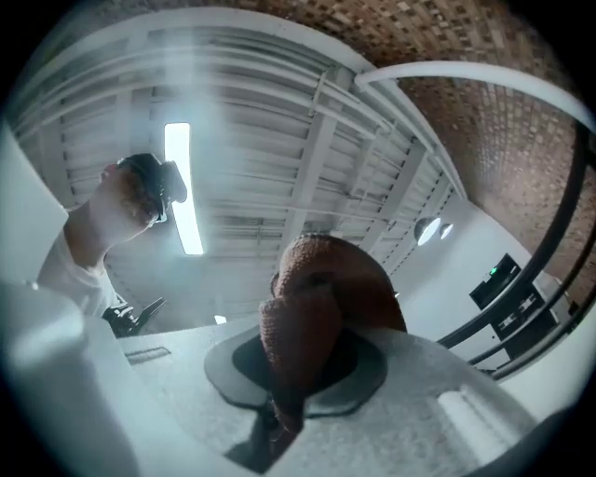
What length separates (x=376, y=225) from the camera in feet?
8.831

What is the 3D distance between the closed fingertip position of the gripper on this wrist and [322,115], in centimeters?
163.9

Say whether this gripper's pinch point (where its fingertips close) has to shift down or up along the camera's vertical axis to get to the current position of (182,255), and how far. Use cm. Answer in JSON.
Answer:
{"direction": "down", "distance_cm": 18.0}

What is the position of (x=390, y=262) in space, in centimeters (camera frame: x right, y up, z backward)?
(301.1, -71.1, -420.6)

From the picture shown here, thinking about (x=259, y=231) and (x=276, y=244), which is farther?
(x=276, y=244)

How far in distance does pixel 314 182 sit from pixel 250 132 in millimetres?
869

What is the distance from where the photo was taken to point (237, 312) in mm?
3479

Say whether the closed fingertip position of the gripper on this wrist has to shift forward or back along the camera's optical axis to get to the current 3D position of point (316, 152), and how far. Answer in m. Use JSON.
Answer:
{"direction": "forward", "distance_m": 1.171}

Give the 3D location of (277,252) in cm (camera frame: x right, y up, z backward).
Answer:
(-39.1, -19.6, -245.4)

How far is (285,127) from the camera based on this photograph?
1286 millimetres

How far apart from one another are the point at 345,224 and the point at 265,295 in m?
2.547

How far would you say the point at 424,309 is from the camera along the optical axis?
12.795ft

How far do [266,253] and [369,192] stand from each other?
208.1 centimetres

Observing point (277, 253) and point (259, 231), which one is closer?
point (259, 231)

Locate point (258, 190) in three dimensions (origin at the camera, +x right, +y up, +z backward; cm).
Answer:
(-52.2, 63.0, -166.7)

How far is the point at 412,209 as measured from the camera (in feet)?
9.904

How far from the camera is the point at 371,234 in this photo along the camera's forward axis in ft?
9.277

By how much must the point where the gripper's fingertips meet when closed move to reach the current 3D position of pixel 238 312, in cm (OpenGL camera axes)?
(-169.8, -193.9, -339.0)

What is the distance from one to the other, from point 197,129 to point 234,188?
77.0 centimetres

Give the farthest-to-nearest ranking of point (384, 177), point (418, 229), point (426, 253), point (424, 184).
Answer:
1. point (426, 253)
2. point (424, 184)
3. point (384, 177)
4. point (418, 229)

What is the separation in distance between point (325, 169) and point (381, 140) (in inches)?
39.85

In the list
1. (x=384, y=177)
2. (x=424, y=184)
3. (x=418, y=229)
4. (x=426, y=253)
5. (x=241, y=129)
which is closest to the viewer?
(x=241, y=129)

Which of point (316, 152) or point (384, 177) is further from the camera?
point (384, 177)

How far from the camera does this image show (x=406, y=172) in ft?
6.604

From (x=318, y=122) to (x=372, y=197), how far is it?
1.666 m

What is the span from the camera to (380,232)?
2.612 metres

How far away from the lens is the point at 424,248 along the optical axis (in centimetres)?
418.9
